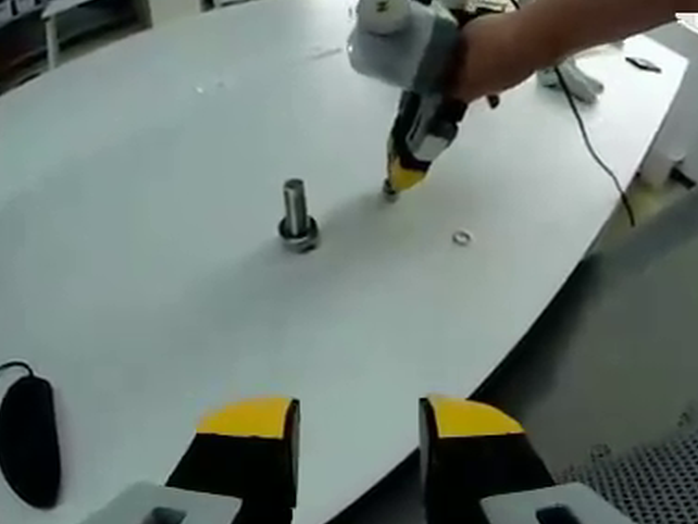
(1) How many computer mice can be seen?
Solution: One
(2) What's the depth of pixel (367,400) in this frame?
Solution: 26.8 centimetres.
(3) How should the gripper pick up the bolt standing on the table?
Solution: By its upright shaft
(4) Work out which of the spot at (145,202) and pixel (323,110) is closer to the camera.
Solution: The spot at (145,202).
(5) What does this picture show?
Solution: A white table with an upright metal bolt, a small ring and a black computer mouse on it, while someone's arm holds a yellow-tipped tool against the surface and black and yellow gripper fingers show at the bottom.
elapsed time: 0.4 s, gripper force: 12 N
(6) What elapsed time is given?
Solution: The elapsed time is 0.4 s.
